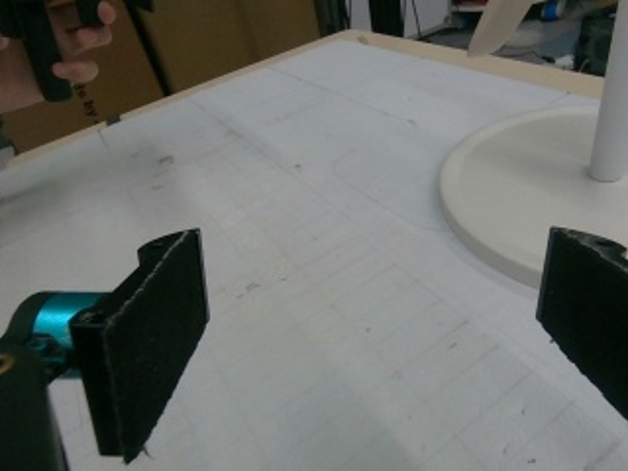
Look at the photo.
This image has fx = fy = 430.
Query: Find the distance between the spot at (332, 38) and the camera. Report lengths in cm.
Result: The spot at (332, 38) sits about 70.2 centimeters away.
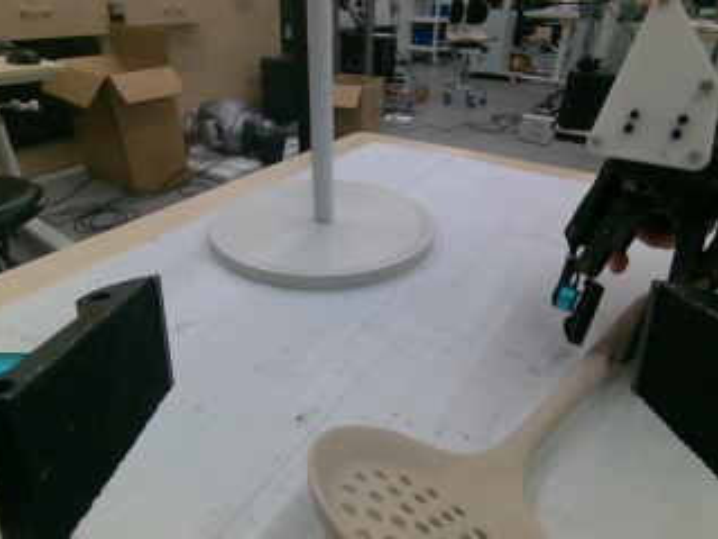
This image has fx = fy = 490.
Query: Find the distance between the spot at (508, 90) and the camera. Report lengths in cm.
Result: The spot at (508, 90) sits about 427.9 centimeters away.
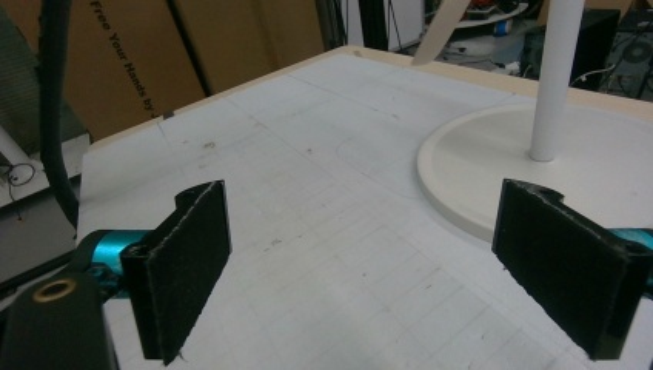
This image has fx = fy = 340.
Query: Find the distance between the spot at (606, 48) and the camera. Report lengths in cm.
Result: The spot at (606, 48) sits about 143.6 centimeters away.
